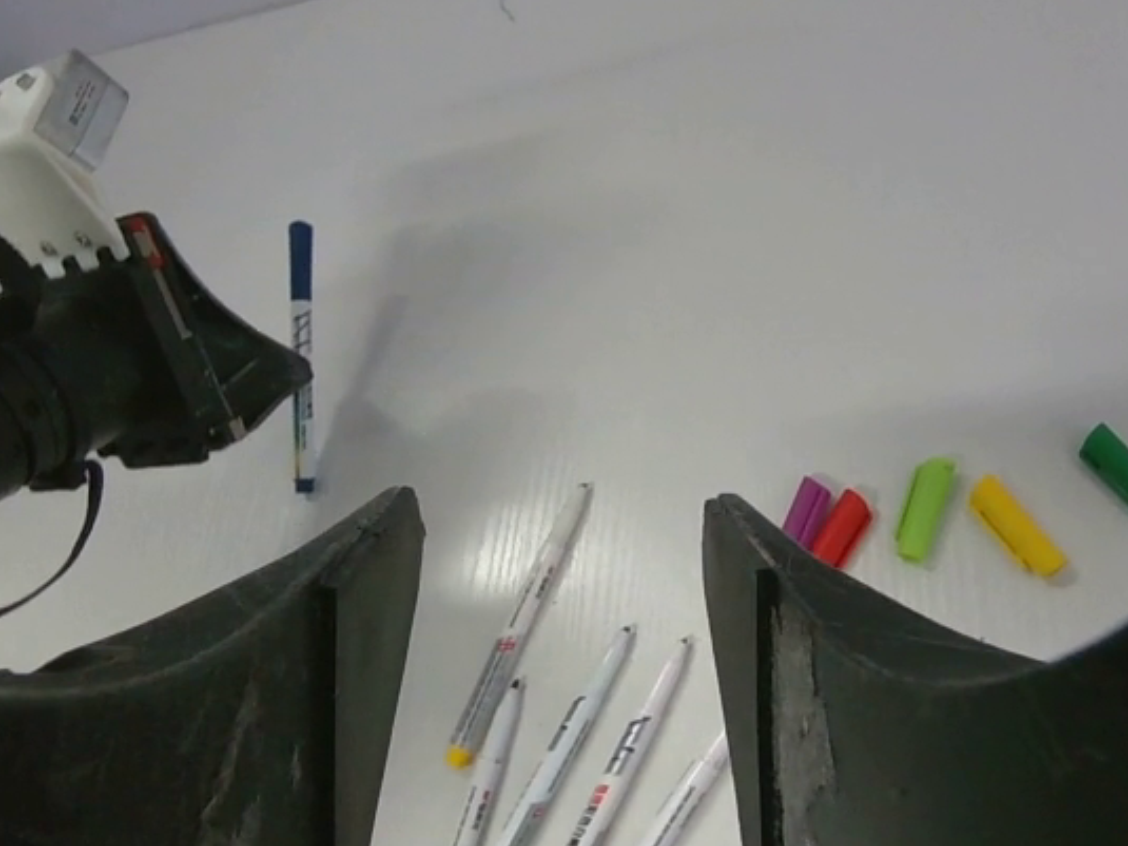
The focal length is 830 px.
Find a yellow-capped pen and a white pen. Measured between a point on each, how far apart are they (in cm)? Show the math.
Yellow-capped pen: at (996, 509), depth ≈ 31.0 cm
White pen: at (566, 743), depth ≈ 32.4 cm
Gap across the image ≈ 18.7 cm
Depth gap = 32.4 - 31.0 = 1.4 cm
Total distance = sqrt(gap across the image^2 + depth gap^2) = sqrt(18.7^2 + 1.4^2) = 18.8 cm
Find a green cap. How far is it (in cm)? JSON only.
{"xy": [1105, 452], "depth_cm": 30.5}
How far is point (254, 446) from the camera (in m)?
0.45
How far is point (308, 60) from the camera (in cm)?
60.0
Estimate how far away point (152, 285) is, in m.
0.31
